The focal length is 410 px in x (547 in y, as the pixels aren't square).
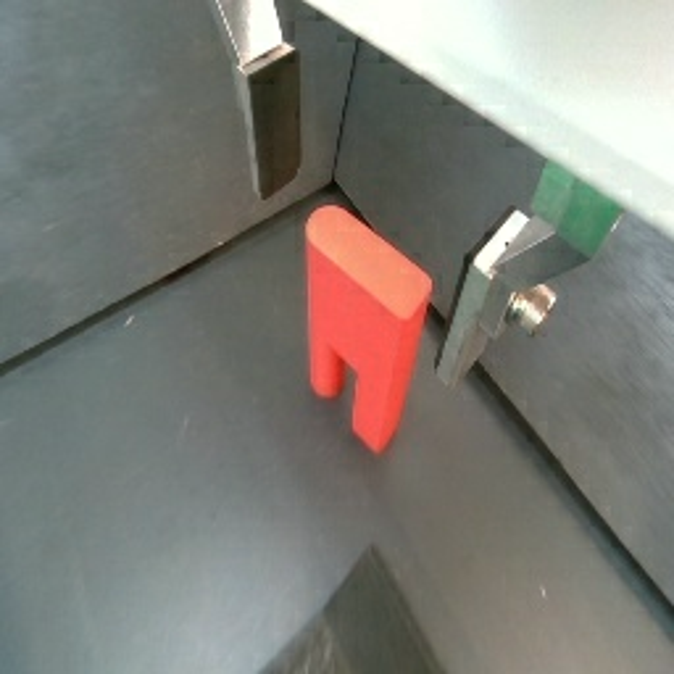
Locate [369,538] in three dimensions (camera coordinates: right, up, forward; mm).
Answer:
(23, -83, 230)

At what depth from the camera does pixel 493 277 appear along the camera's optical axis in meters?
0.111

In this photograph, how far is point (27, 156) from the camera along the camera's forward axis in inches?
10.24

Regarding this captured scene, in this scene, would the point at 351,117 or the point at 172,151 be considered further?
the point at 351,117

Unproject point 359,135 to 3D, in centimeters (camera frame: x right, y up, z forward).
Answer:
(2.5, 12.7, 34.0)

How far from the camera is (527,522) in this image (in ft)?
0.774

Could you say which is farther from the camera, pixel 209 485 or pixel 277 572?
pixel 209 485

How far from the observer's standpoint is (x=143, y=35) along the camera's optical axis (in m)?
0.280

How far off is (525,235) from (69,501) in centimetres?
25.5

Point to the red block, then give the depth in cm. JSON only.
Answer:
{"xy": [367, 327], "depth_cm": 19.2}

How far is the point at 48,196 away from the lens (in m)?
0.267

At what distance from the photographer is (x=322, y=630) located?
7.99 inches

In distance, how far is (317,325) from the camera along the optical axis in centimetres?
22.3

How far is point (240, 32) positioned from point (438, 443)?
199 millimetres

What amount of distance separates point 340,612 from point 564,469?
144 millimetres

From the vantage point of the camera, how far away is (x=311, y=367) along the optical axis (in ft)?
0.833

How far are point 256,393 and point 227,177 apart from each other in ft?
0.430
